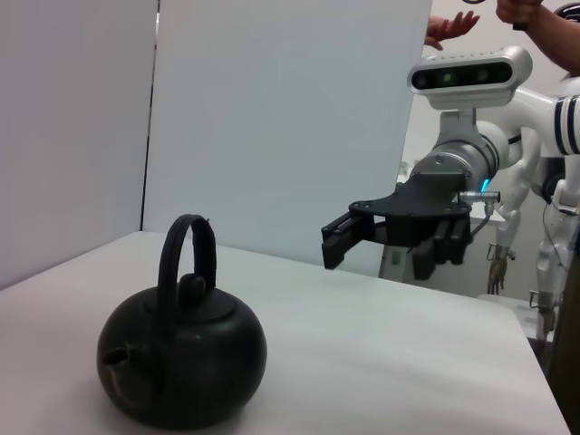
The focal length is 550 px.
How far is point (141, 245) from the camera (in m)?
0.855
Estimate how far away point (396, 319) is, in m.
0.695
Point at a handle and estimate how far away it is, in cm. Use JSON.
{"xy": [204, 239], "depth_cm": 46.4}
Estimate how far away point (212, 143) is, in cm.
88.3
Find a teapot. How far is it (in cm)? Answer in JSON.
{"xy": [182, 351], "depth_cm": 39.4}
